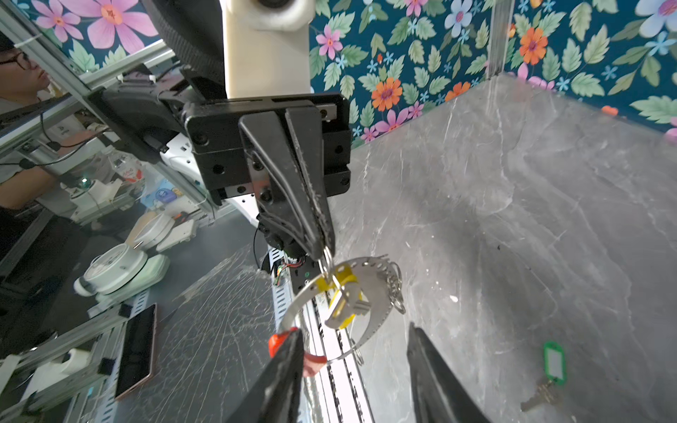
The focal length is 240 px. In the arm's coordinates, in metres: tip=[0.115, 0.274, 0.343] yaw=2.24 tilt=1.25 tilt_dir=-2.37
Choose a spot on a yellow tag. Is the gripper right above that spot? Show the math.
Yellow tag: pixel (345, 273)
Going straight down, the gripper lands at: (425, 416)
Gap right in the picture ≈ -0.004 m
Gap up in the picture ≈ 0.029 m
Picture right, in the arm's axes = (cos(yaw), sin(yaw)) = (cos(2.24), sin(2.24)) = (-0.620, 0.784)
Picture up, in the arm's axes = (-sin(yaw), cos(yaw)) = (-0.784, -0.620)
Move = gap right × picture right + gap up × picture up = -0.004 × (-0.620, 0.784) + 0.029 × (-0.784, -0.620) = (-0.020, -0.021) m
New position = tip + move = (0.115, 0.274) + (-0.020, -0.021) = (0.095, 0.253) m
Length of the move = √((-0.020)² + (-0.021)²) = 0.029 m
Lined up (within 0.02 m)? 0.029 ≥ 0.02, so no
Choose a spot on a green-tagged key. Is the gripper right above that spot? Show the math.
Green-tagged key: pixel (554, 362)
Going straight down, the gripper lands at: (425, 416)
Gap right in the picture ≈ 0.180 m
Gap up in the picture ≈ 0.047 m
Picture right, in the arm's axes = (cos(yaw), sin(yaw)) = (cos(2.24), sin(2.24)) = (-0.620, 0.784)
Picture up, in the arm's axes = (-sin(yaw), cos(yaw)) = (-0.784, -0.620)
Move = gap right × picture right + gap up × picture up = 0.180 × (-0.620, 0.784) + 0.047 × (-0.784, -0.620) = (-0.148, 0.112) m
New position = tip + move = (0.115, 0.274) + (-0.148, 0.112) = (-0.033, 0.386) m
Length of the move = √((-0.148)² + 0.112²) = 0.186 m
Lined up (within 0.02 m)? 0.186 ≥ 0.02, so no
